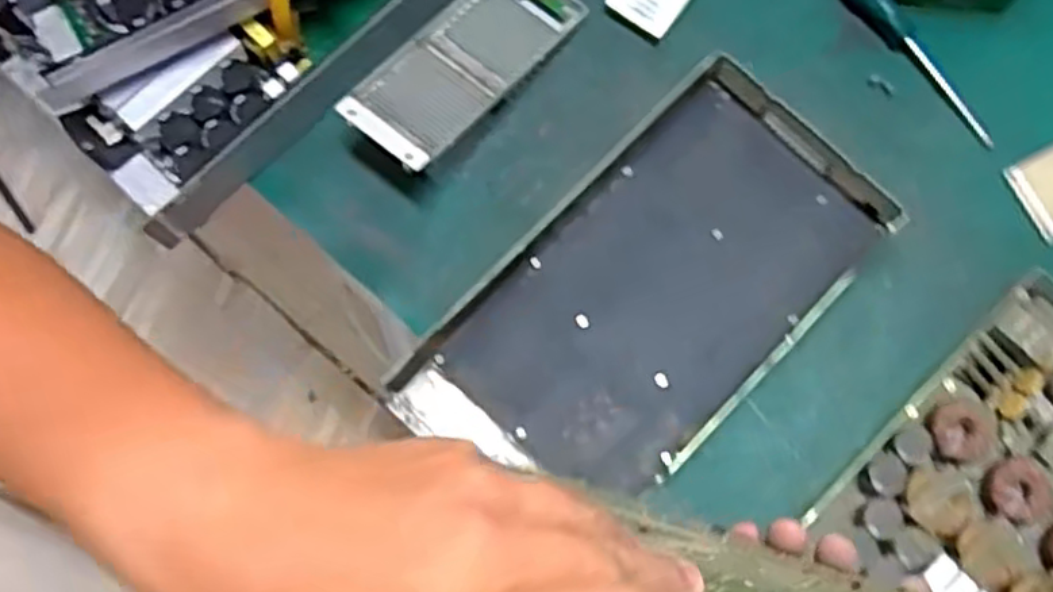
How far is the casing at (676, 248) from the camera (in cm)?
71.4
